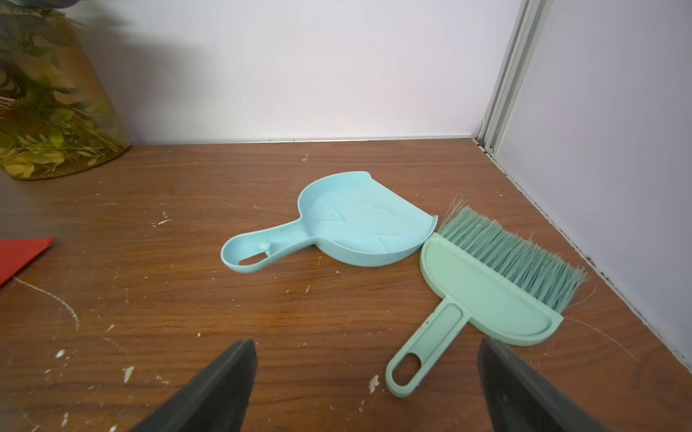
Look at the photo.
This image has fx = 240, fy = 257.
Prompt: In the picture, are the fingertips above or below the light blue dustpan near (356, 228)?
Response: In the picture, the fingertips are below the light blue dustpan near (356, 228).

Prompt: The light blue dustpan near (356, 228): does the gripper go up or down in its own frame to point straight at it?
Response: The gripper should go down.

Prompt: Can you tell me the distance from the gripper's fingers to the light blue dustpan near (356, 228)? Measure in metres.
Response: roughly 0.173 metres

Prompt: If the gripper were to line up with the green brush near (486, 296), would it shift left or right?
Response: From what I can see, right.

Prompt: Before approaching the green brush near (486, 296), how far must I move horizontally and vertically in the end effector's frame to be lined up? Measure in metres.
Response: It's 0.107 metres to the right and 0.059 metres down.

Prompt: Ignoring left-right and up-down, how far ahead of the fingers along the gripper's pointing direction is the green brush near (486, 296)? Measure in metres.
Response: The green brush near (486, 296) is 0.094 metres ahead.

